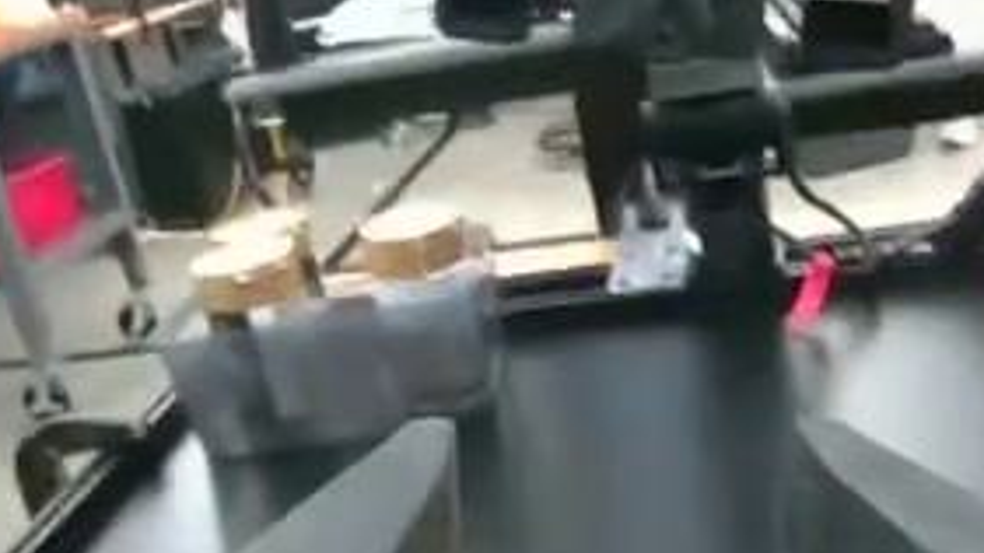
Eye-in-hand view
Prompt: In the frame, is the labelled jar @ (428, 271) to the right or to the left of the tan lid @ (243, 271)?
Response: right

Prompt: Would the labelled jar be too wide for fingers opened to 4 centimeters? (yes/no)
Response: yes

